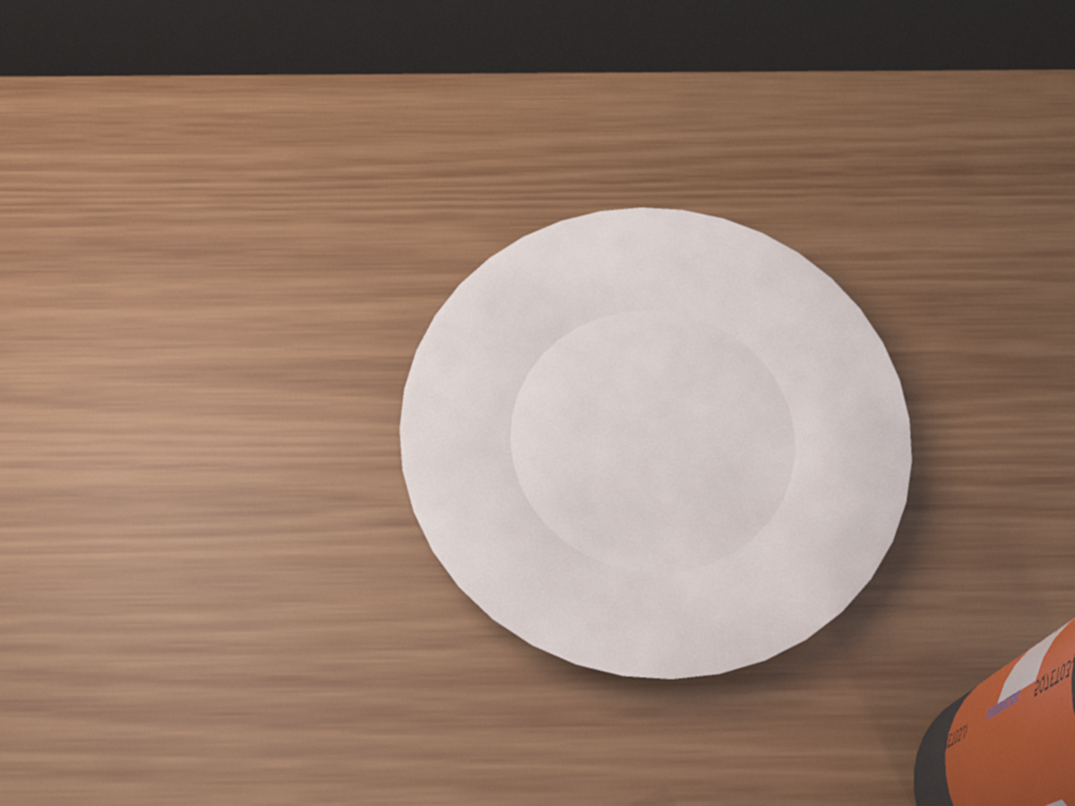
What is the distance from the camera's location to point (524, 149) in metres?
0.579

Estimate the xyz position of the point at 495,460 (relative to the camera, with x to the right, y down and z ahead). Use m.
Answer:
(-0.016, 0.023, 0.511)

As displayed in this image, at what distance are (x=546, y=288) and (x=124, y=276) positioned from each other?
178 mm

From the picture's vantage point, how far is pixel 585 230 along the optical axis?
545mm

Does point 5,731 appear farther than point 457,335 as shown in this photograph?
No

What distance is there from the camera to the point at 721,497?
20.00 inches

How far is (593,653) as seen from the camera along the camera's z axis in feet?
1.547

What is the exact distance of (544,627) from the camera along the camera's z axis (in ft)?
1.562

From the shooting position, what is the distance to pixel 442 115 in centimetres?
58.7

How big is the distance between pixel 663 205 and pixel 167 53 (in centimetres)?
30.5

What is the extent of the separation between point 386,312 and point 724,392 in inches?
5.63

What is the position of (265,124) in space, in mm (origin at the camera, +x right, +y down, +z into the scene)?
(-121, -124, 584)

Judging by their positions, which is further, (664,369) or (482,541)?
(664,369)

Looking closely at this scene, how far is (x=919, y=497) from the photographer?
0.513m

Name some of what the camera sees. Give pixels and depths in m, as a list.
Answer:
- plate [656, 442]: 0.517 m

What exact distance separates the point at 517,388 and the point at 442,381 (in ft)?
0.101

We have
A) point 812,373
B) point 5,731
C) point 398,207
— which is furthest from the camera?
point 398,207

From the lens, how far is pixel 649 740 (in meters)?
0.474
